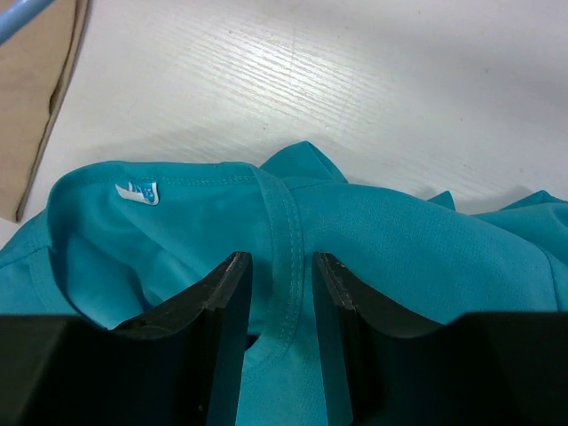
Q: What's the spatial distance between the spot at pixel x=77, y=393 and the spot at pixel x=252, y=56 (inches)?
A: Just about 8.1 inches.
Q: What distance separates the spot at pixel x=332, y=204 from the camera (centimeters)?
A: 15.5 centimeters, roughly.
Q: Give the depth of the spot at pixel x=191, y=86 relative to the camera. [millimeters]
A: The camera is 215 millimeters from the spot at pixel x=191, y=86.
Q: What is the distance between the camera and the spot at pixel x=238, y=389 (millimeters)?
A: 120 millimeters.
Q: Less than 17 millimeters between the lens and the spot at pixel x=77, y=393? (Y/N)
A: N.
